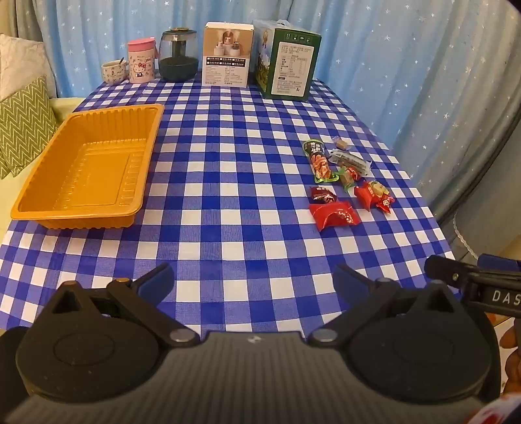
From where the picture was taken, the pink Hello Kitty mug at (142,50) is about 22.5 inches away.
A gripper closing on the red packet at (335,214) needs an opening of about 1.4 inches.
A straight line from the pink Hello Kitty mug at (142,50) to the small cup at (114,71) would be 4.6 inches long.
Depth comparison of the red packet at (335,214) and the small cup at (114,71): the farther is the small cup.
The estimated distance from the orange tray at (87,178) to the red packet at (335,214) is 16.5 inches.
